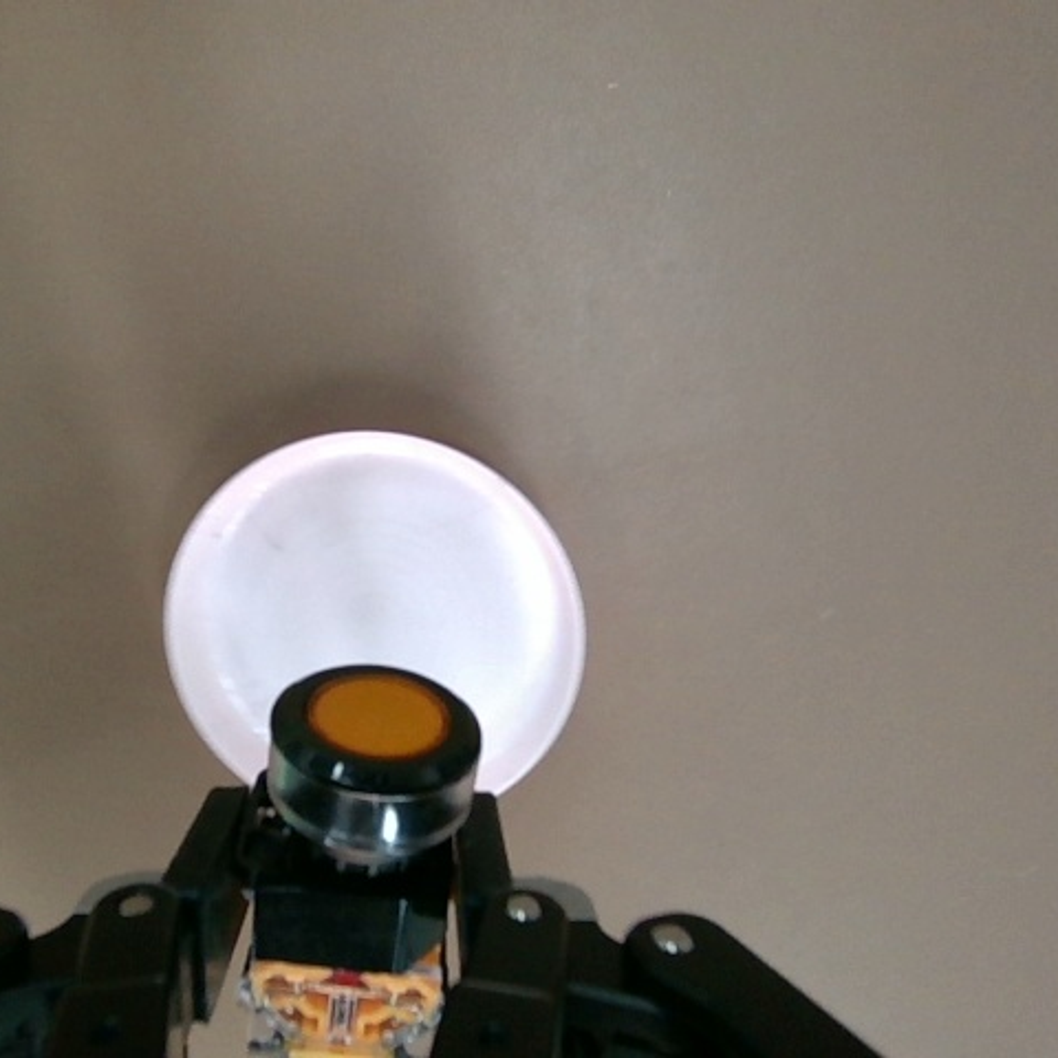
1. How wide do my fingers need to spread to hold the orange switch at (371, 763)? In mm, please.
33
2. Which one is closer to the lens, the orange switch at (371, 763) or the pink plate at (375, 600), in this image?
orange switch
